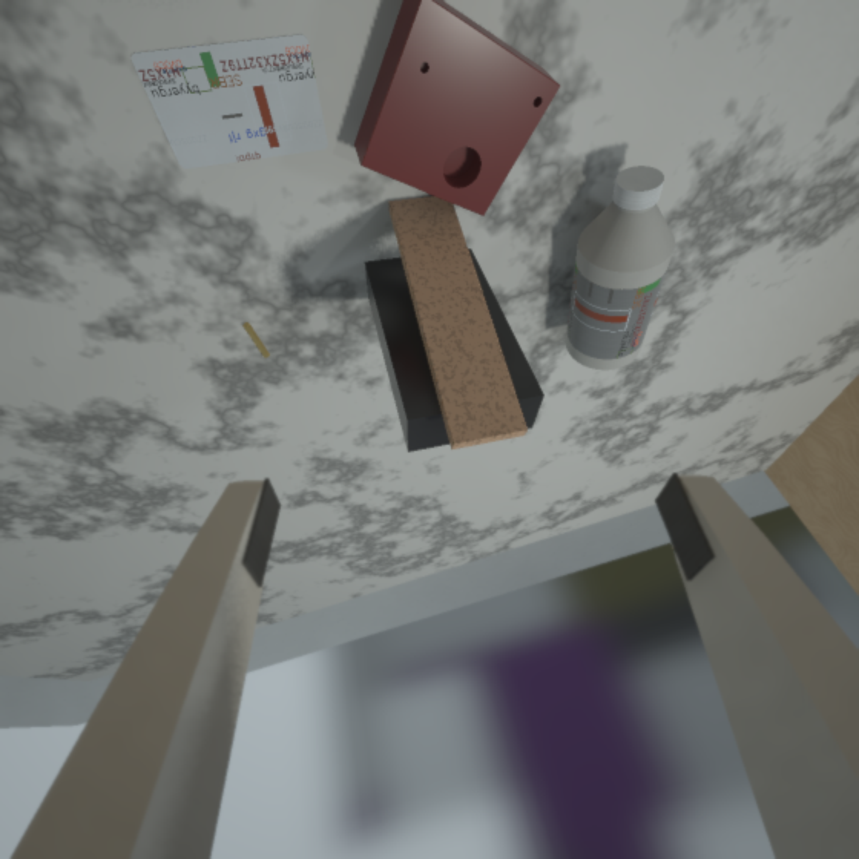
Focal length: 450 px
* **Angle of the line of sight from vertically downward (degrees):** 57
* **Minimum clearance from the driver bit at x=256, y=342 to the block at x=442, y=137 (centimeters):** 15.6
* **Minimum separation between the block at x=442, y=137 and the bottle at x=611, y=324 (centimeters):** 7.4
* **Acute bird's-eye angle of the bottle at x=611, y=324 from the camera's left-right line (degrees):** 80
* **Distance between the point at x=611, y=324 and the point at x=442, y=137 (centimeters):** 19.7
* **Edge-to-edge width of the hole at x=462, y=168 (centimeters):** 2.4
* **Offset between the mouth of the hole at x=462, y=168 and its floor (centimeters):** 1.6
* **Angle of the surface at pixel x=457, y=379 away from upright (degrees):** 14
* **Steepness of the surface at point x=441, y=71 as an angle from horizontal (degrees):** 0
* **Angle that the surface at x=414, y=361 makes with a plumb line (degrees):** 0
